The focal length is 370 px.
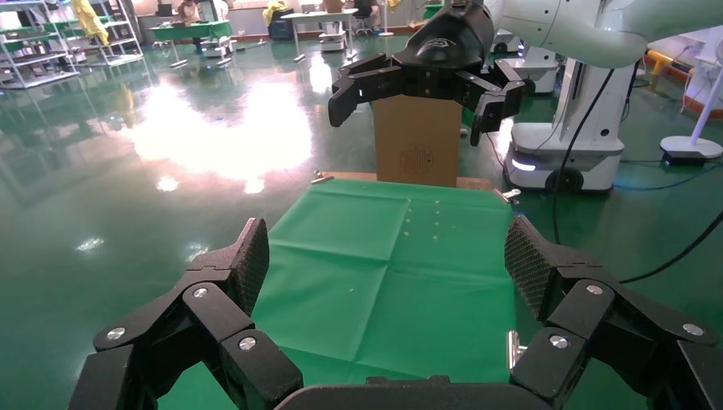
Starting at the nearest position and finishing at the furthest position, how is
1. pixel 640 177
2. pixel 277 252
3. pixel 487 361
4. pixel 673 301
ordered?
pixel 487 361 < pixel 277 252 < pixel 673 301 < pixel 640 177

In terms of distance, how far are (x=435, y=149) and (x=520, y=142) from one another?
845 mm

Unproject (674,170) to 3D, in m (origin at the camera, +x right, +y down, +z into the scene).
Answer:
(2.091, -0.261, 2.459)

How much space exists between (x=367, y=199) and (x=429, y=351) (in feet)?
1.648

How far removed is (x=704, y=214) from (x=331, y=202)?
2.207 meters

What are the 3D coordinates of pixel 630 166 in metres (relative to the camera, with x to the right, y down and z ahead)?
(1.818, -0.288, 2.494)

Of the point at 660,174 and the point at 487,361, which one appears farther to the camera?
the point at 660,174

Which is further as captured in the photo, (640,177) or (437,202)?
(640,177)

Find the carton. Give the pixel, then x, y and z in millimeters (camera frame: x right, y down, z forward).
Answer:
(419, 155), at (277, -266, 1820)

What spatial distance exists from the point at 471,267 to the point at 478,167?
1934 millimetres

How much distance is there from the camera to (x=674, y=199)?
2.161 m

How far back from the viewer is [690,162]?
249.4 cm

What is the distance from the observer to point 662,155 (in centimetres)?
265.2

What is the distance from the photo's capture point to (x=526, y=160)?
91.23 inches

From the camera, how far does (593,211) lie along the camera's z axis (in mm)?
2076

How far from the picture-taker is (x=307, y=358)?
645 millimetres

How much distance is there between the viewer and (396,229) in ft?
3.101

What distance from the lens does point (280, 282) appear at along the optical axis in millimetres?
798
